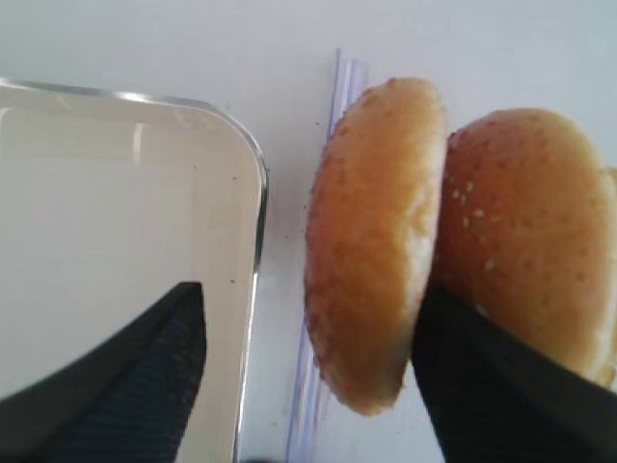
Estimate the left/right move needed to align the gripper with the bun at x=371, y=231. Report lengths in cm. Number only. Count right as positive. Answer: +1.3
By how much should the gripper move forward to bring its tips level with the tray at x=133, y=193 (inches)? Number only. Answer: 3.0
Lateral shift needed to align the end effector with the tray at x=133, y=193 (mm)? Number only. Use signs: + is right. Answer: -70
